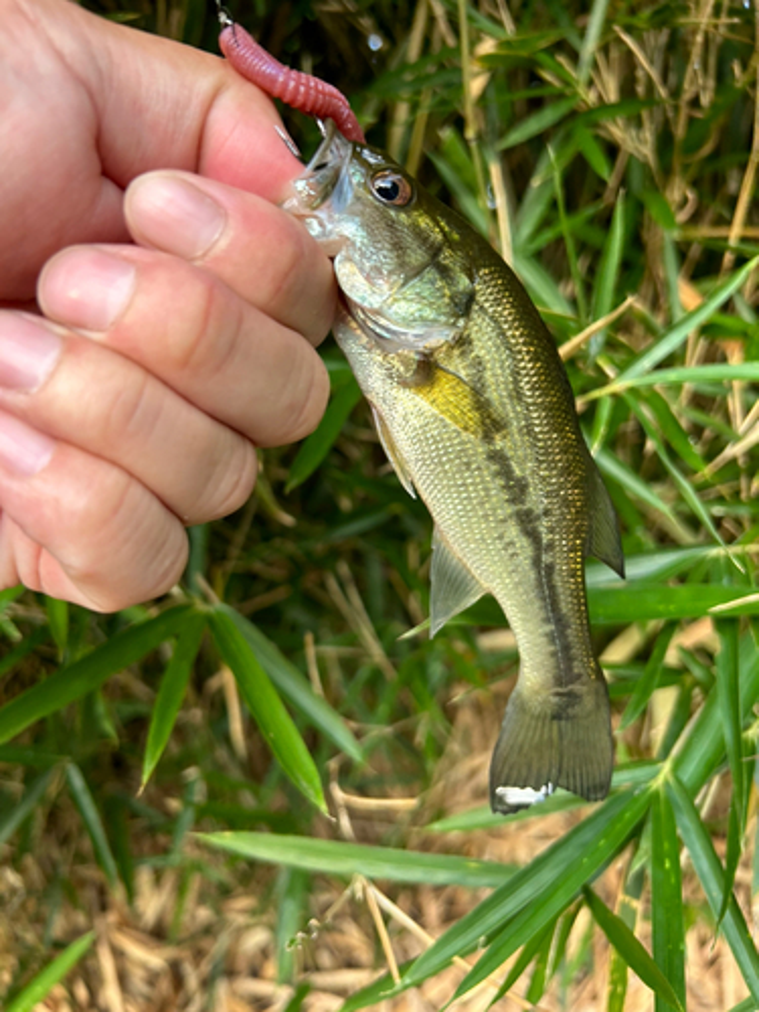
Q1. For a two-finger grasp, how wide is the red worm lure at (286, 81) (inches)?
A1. 0.2in

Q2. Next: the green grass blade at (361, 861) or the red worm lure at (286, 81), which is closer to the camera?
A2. the red worm lure

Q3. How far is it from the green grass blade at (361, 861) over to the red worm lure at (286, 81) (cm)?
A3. 14.2cm

